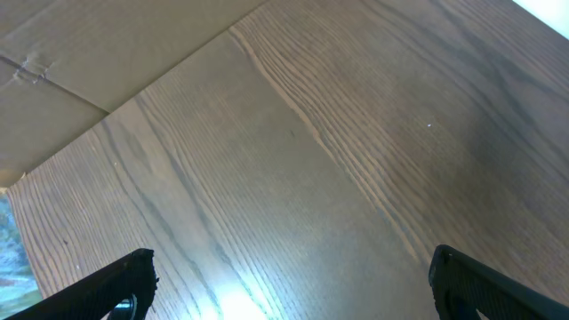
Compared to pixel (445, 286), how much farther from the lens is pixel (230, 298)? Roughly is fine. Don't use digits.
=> two hundred seventy-eight millimetres
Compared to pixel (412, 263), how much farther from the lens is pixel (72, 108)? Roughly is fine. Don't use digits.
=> eighty-seven millimetres
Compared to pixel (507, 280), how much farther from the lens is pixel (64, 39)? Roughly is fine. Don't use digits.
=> two hundred eighty-three millimetres
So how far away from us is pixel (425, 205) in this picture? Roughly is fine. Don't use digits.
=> three hundred sixty-one millimetres
